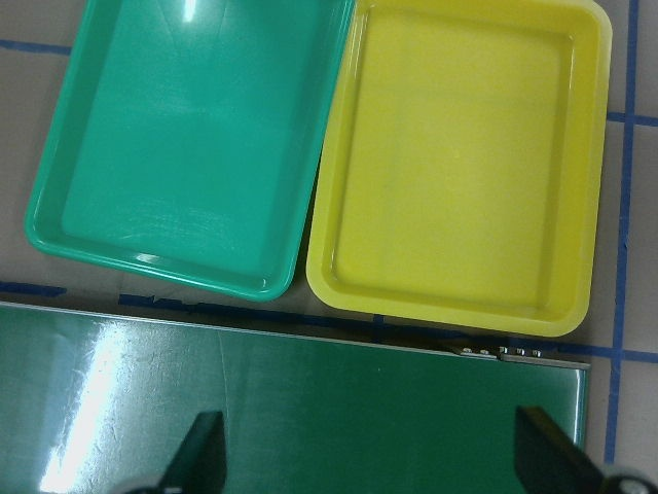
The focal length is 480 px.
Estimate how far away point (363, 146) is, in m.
0.468
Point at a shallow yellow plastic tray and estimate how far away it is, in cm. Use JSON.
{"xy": [458, 200], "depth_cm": 46.7}
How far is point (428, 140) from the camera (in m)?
0.471
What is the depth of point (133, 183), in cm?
45.9
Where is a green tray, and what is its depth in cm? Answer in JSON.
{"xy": [177, 172], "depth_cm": 46.1}
